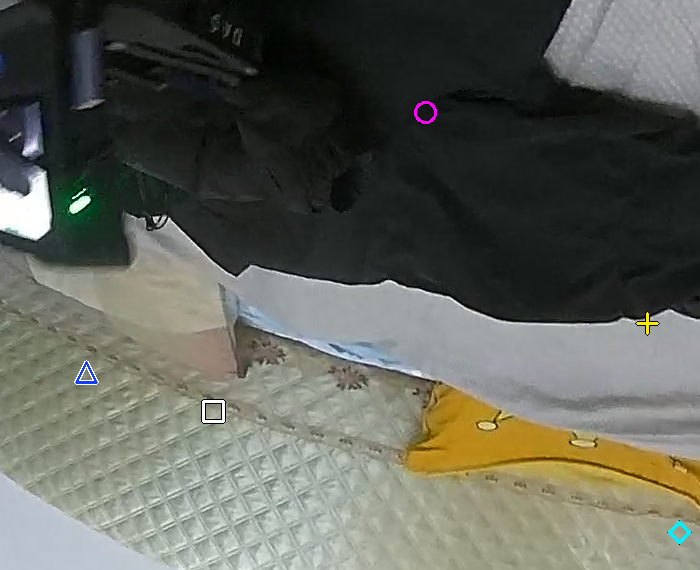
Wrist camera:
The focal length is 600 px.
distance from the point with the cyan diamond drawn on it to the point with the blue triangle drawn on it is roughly 1.22 m
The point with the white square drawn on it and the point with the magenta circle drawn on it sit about 0.94 m from each other.
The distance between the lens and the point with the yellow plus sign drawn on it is 0.54 m.
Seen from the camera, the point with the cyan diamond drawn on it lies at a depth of 1.00 m.
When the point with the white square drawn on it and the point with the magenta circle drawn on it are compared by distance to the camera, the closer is the point with the magenta circle drawn on it.
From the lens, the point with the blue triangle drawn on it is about 1.16 m away.
